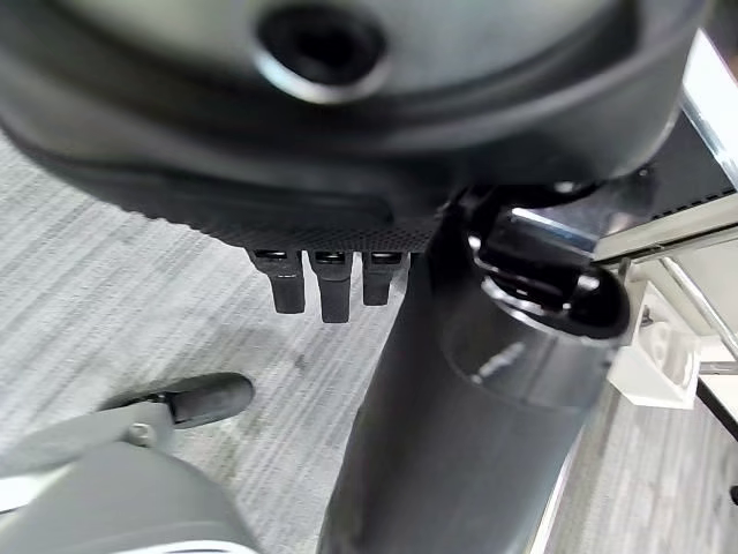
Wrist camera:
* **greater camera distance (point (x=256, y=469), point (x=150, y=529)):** point (x=256, y=469)
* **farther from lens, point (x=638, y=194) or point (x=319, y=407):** point (x=319, y=407)
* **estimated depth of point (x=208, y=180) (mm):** 61
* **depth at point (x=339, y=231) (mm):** 79
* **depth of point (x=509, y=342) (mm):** 67
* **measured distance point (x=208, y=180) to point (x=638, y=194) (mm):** 76
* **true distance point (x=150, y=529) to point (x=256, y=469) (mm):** 456
